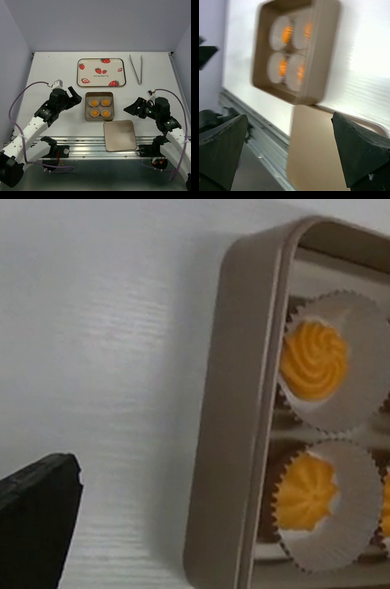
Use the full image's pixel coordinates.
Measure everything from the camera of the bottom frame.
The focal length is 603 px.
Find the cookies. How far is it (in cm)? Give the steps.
Position in the image: (313, 359)
Edges: (313, 321), (313, 399)
Size in pixels = 399 - 321 = 78 px
Actual size ≈ 4.0 cm
Depth = focal length × actual size / size in pixels = 603 × 4.0 / 78 = 30.9 cm
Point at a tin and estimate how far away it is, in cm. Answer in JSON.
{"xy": [218, 436], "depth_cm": 27.5}
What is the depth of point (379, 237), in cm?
27.0
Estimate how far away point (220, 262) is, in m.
0.293
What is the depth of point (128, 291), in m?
0.270
